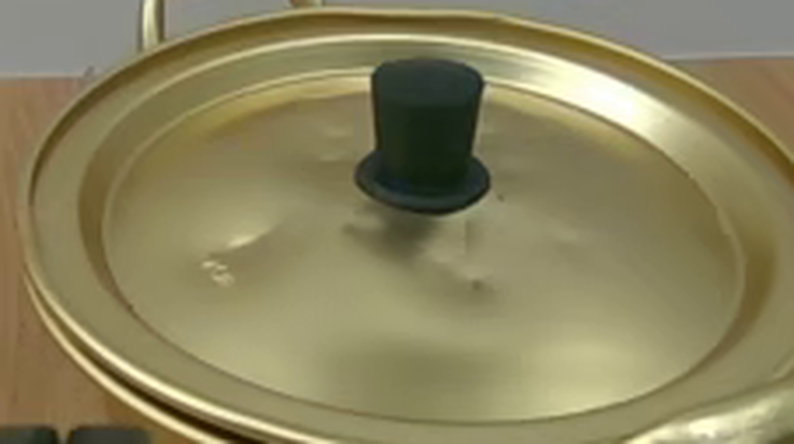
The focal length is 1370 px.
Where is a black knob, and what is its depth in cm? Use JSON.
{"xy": [421, 166], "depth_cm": 27.8}
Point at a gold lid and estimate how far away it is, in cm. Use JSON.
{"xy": [641, 263], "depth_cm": 26.9}
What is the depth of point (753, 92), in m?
0.485
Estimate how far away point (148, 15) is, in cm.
35.8
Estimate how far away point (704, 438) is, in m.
0.200
